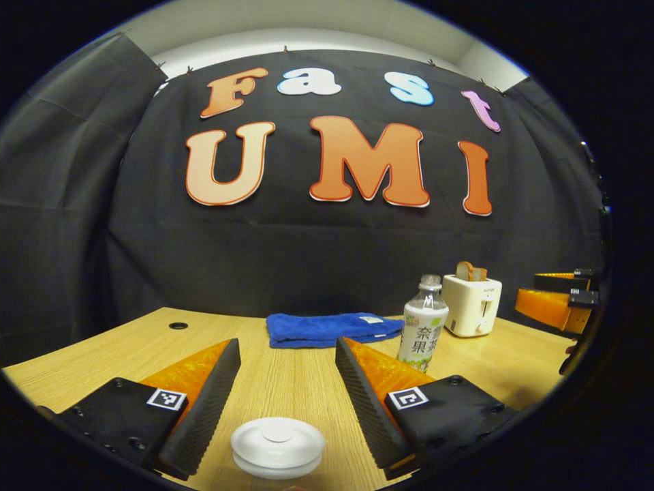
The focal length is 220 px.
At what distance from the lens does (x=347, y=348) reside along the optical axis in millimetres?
129

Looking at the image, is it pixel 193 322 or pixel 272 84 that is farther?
pixel 272 84

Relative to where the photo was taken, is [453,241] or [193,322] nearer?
[193,322]

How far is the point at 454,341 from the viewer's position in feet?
1.39

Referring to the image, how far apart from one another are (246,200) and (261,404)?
0.54 metres

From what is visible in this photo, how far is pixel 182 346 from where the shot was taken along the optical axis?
34.4 centimetres

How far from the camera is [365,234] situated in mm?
583

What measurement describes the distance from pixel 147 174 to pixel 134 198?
103 millimetres

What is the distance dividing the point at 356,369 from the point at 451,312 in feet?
1.74

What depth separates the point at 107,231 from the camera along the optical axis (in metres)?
0.47

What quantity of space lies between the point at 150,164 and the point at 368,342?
91.7cm

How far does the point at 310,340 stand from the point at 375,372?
0.38 meters

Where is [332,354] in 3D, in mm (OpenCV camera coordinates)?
(21, 261, 413)

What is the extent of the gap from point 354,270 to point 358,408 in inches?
20.18

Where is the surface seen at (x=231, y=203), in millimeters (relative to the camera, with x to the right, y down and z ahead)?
(-260, -134, 548)

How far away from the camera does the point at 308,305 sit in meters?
0.59

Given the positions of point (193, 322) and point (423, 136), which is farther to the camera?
point (423, 136)

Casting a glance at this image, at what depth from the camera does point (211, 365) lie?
0.302 ft

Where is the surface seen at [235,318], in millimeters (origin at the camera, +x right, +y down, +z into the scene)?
(-261, 244, 564)

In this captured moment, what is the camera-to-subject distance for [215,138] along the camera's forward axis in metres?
0.55

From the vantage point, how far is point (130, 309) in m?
0.52
